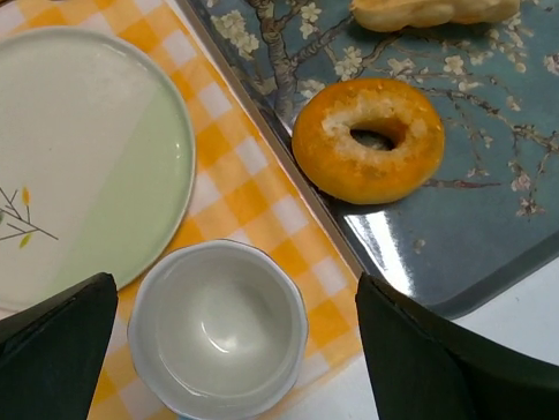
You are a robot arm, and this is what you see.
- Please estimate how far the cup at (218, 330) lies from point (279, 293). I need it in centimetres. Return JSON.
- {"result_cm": 6.1}
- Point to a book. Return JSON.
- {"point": null}
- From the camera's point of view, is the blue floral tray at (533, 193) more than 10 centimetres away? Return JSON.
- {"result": true}
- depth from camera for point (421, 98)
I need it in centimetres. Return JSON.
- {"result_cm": 30.4}
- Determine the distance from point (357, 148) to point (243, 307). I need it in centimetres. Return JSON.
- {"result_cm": 12.5}
